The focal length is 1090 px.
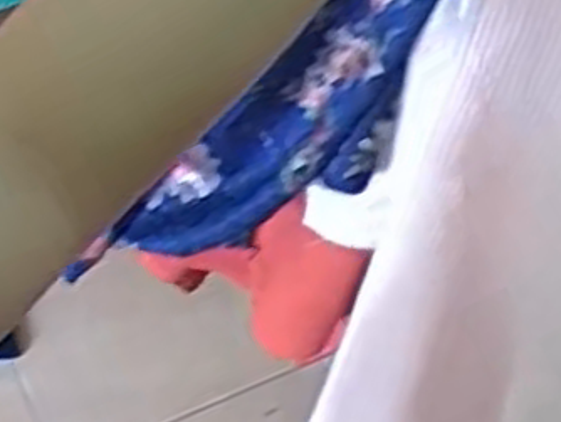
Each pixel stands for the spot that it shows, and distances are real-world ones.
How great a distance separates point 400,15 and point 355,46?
0.138 feet

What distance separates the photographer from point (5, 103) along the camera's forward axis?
1.204ft

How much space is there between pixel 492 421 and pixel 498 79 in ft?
0.91

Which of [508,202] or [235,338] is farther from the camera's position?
[235,338]

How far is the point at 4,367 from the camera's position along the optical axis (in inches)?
61.07

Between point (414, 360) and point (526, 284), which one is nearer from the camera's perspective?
point (526, 284)

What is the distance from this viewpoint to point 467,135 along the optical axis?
693mm

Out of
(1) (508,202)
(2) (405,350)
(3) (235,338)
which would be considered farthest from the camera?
(3) (235,338)

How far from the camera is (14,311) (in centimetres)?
36.7

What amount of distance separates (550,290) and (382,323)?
0.14 meters

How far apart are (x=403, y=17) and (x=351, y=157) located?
0.12 m

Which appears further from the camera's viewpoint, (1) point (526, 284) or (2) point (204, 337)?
(2) point (204, 337)

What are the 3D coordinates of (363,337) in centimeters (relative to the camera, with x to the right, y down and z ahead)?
(6.2, 9.6, 83.7)

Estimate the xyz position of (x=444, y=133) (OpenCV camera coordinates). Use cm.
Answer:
(10.0, -4.7, 70.4)

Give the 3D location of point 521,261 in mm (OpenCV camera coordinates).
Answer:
(155, 34, 735)

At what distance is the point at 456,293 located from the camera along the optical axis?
0.78 metres

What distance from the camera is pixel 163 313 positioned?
162.8 centimetres

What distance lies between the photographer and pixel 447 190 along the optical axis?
28.56 inches

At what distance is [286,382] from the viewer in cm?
153.3

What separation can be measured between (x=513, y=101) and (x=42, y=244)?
0.38 metres

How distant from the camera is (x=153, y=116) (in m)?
0.39

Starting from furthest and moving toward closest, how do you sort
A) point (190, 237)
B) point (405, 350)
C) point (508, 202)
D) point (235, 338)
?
point (235, 338), point (190, 237), point (405, 350), point (508, 202)

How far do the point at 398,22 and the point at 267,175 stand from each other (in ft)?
0.57
